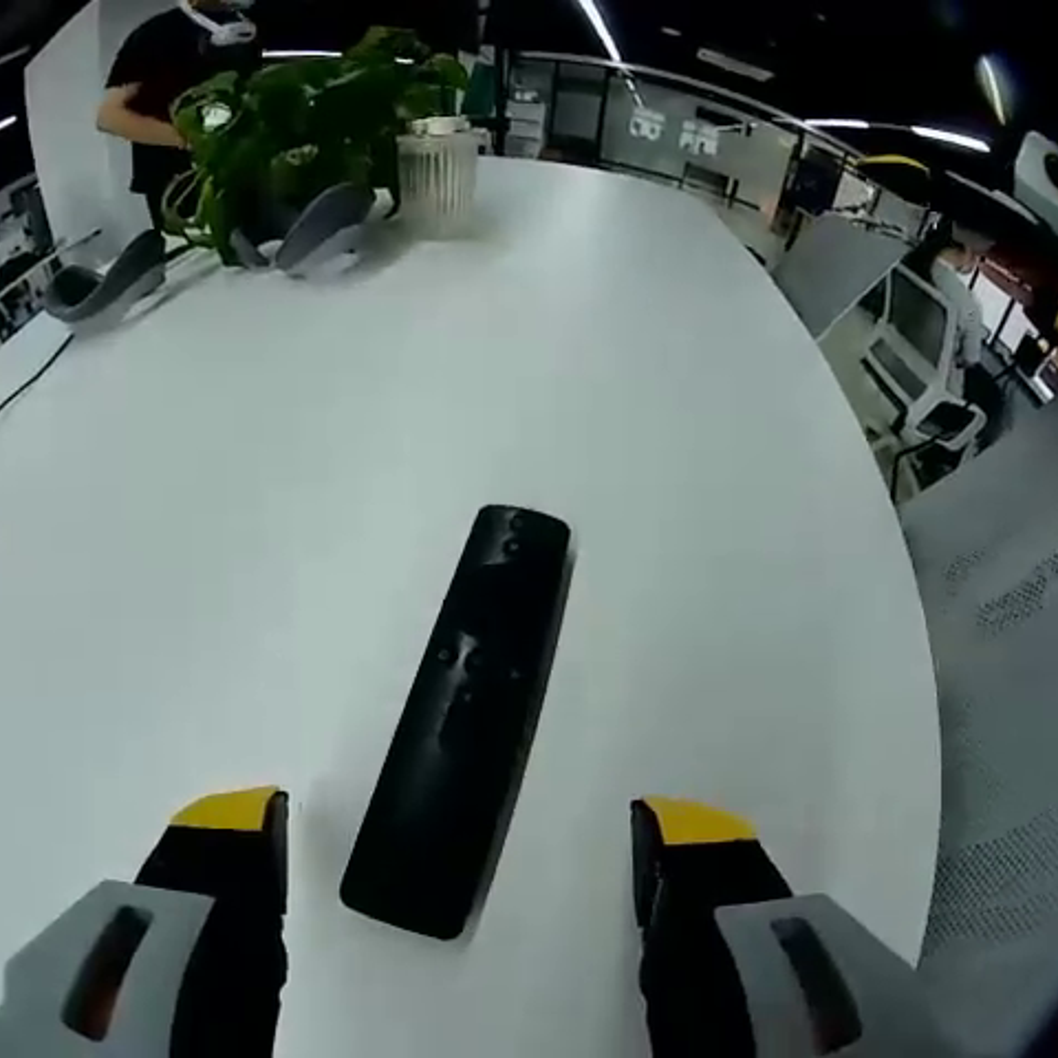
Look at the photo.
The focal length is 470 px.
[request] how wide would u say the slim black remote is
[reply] 4.1 centimetres
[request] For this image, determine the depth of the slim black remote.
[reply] 13.5 centimetres
